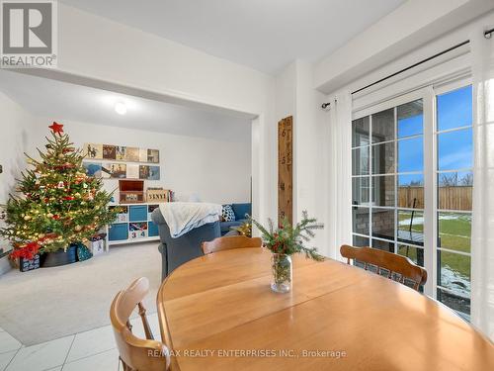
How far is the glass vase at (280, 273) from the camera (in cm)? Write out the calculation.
Edge pixels: (283, 254), (281, 292)
Physical size: about 16.8 cm
Size in pixels = sqrt((283 - 281)^2 + (292 - 254)^2) = 38 px
Focal length: about 210 px
Distance = focal length * physical size / size in pixels = 210 * 16.8 / 38 = 92.8 cm
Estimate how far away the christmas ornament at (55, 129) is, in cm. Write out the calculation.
Edge pixels: (48, 128), (63, 128)
Physical size: about 23.5 cm
Size in pixels = 63 - 48 = 15 px
Distance = focal length * physical size / size in pixels = 210 * 23.5 / 15 = 329.0 cm
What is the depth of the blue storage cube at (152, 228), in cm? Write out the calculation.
Edge pixels: (151, 221), (151, 236)
Physical size: about 34.4 cm
Size in pixels = 236 - 221 = 15 px
Distance = focal length * physical size / size in pixels = 210 * 34.4 / 15 = 481.6 cm
